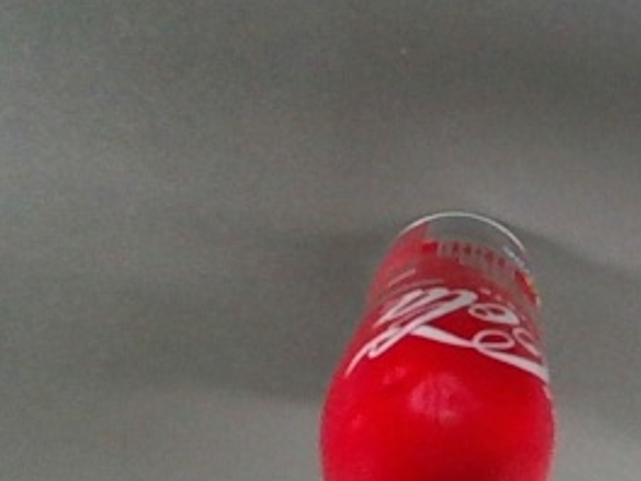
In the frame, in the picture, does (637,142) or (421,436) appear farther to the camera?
(637,142)

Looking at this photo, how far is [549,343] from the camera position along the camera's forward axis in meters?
0.300

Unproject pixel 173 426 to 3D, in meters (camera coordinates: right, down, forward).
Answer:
(-0.049, 0.064, 0.332)

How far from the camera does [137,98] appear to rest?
0.304 meters

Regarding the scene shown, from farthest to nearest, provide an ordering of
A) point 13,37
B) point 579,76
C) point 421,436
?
point 13,37 → point 579,76 → point 421,436

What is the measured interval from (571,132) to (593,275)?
4.7 centimetres

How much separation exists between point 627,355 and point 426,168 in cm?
9.0

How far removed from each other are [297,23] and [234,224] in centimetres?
6.7

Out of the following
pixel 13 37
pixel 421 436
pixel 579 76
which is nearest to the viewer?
pixel 421 436

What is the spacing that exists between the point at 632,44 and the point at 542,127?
0.037 metres

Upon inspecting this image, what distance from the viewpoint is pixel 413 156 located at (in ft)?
0.960

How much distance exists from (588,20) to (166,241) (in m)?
0.151

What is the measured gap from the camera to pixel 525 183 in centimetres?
28.8

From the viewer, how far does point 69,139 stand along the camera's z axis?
31.2 cm

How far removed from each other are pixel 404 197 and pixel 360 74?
1.61 inches

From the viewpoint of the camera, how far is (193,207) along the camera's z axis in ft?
1.018

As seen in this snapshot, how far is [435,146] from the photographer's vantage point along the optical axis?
290 mm

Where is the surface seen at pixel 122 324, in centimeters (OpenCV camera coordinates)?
(-6.5, 2.8, 32.5)

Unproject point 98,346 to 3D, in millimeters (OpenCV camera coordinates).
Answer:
(-73, 36, 329)

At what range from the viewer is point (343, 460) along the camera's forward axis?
18.0 centimetres

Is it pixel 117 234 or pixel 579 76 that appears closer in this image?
pixel 579 76

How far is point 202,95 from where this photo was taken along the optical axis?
300 mm

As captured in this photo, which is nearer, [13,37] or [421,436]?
[421,436]
